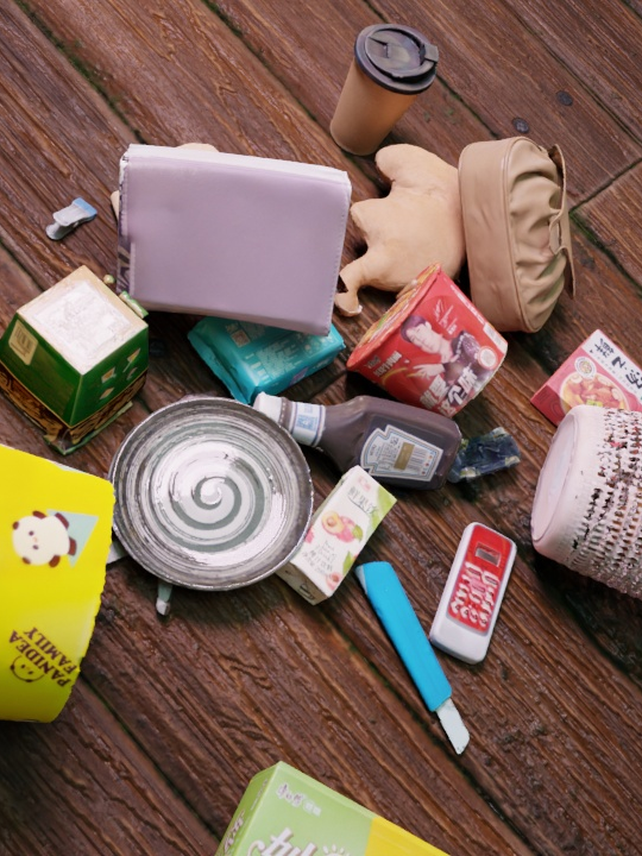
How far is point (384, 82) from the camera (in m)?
1.15
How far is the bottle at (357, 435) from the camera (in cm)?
102.7
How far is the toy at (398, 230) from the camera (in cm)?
116.5
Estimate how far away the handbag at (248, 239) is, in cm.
97.2
